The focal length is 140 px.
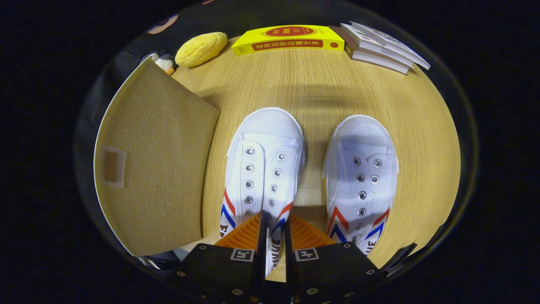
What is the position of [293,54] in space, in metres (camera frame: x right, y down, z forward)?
(0.043, -0.262, 0.221)

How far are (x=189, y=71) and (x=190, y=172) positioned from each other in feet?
1.350

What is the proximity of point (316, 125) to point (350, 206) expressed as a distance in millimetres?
124

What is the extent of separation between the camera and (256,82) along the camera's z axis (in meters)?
0.218

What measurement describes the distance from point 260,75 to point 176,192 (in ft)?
0.862

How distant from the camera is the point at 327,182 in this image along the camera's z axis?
0.127 m

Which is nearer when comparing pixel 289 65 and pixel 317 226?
pixel 317 226

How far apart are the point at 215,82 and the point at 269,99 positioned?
16.1 cm

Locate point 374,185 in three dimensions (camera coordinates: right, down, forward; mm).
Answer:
(95, 30, 104)

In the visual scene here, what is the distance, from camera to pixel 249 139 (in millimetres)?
143

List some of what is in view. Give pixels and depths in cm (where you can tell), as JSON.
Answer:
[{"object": "small stuffed toy", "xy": [162, 61]}, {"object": "wooden table", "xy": [316, 84], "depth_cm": 19.0}, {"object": "yellow book", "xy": [289, 39]}, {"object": "tan fabric storage box", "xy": [156, 160], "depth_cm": 10.9}, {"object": "yellow plush toy", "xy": [201, 48]}]

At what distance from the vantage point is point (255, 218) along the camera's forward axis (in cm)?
12.1

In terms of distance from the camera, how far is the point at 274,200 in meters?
0.128

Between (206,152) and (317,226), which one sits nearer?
(317,226)

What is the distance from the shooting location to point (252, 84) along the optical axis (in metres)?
0.219

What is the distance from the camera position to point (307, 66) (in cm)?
20.4

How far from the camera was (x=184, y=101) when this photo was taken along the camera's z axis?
0.439 feet

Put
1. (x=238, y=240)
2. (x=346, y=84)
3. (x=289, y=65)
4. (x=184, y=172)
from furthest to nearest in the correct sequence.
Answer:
(x=289, y=65) > (x=346, y=84) > (x=184, y=172) > (x=238, y=240)
